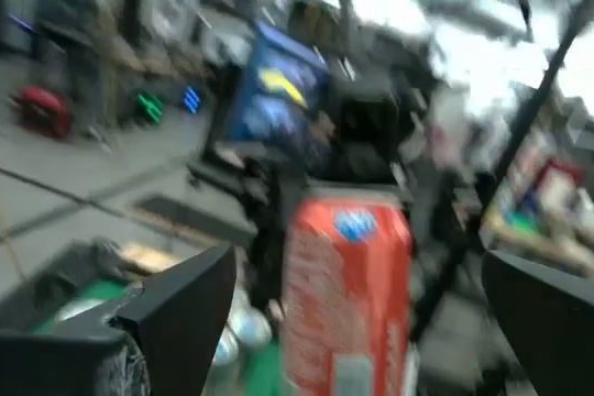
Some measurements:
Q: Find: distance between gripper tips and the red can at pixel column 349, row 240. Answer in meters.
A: 0.06
